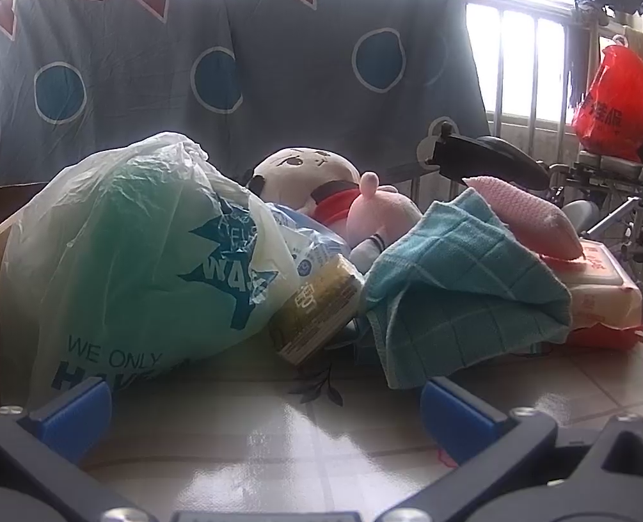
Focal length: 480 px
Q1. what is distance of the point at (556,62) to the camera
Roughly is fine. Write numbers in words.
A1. one hundred sixty-three centimetres

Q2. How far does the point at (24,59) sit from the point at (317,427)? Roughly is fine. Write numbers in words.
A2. one hundred sixty-seven centimetres

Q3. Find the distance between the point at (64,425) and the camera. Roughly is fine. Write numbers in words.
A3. ten centimetres

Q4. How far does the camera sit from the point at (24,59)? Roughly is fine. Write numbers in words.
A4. one hundred thirty-three centimetres

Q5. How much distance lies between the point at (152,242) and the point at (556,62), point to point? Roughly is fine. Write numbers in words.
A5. one hundred eighty-seven centimetres

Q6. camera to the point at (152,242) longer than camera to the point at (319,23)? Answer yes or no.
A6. no

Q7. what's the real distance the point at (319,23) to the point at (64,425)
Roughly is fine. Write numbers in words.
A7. one hundred sixty-two centimetres

